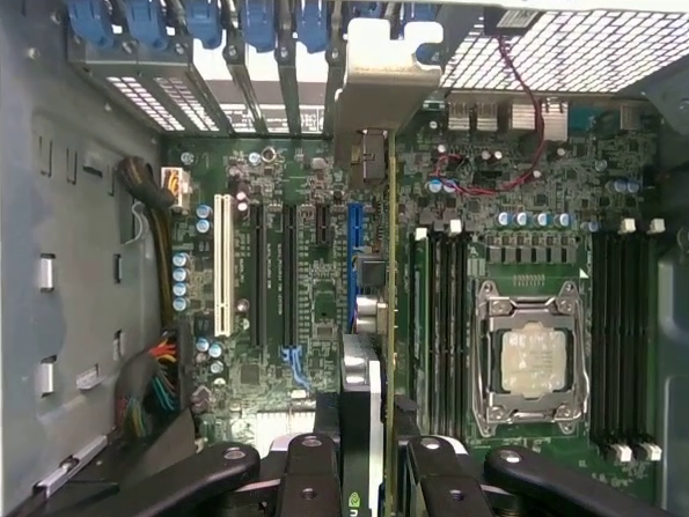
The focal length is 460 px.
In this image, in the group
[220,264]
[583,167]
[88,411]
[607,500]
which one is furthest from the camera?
[583,167]

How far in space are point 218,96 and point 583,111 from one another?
0.224 meters

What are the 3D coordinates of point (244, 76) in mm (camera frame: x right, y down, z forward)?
(-43, -78, 195)

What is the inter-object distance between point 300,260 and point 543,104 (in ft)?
0.574

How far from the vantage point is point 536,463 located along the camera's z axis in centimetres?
9.7

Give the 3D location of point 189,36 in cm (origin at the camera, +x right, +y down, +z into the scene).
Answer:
(-6.1, -8.7, 17.8)

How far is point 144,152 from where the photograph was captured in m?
0.259

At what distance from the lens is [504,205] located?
300mm

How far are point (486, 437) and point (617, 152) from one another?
0.211 m

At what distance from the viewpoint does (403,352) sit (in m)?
0.294

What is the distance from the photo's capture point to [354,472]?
123 millimetres

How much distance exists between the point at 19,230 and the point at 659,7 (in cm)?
22.5

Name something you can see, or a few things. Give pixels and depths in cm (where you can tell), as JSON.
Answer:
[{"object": "silver bracket", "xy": [383, 87]}, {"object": "gpu", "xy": [367, 383], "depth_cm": 12.5}, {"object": "processor socket", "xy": [533, 363], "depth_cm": 29.4}, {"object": "motherboard", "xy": [272, 191], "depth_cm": 29.0}]

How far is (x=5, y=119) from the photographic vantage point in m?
0.143

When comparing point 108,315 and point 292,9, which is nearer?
point 292,9

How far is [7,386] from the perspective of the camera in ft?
0.470

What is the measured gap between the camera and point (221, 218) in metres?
0.277
